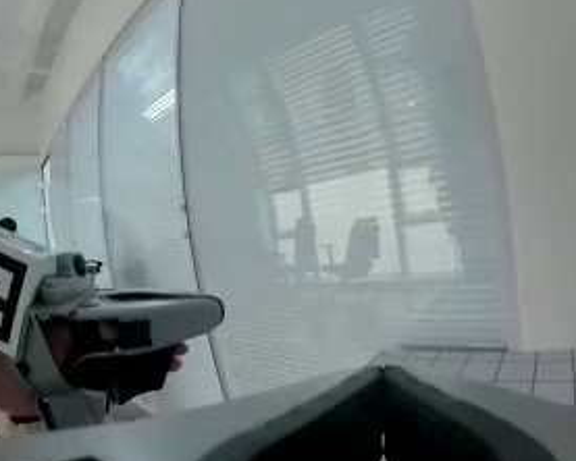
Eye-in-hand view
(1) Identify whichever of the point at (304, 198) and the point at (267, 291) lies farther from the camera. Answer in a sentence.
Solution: It would be the point at (267, 291).
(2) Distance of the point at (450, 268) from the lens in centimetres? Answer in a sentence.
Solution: It's roughly 58.7 centimetres from the lens.
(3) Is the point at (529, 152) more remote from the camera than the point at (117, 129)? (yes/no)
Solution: No
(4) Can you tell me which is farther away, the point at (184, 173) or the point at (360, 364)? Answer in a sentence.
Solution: That would be the point at (184, 173).
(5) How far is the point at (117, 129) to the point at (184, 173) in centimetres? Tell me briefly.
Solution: ~81.4 centimetres
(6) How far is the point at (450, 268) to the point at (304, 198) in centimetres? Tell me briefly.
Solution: Approximately 41.4 centimetres.
